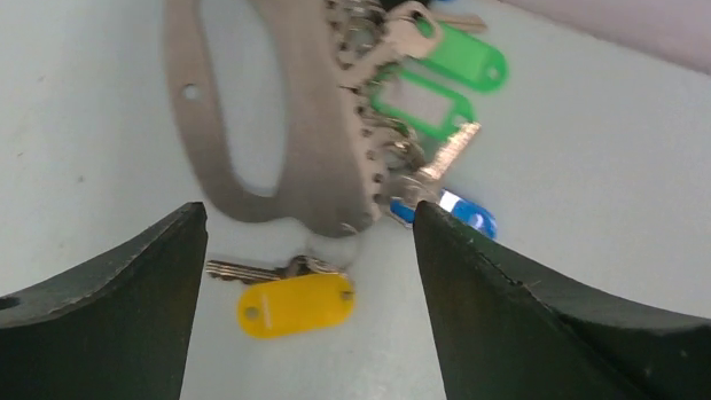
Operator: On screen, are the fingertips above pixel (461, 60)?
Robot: No.
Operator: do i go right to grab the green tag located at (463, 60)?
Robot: Yes
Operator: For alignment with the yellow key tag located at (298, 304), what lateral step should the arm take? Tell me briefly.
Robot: Should be 5 mm to the left.
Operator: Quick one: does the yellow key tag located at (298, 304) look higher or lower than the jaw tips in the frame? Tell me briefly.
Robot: In the frame, the yellow key tag located at (298, 304) appears lower than the jaw tips.
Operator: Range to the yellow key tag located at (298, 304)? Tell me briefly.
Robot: 202 mm.
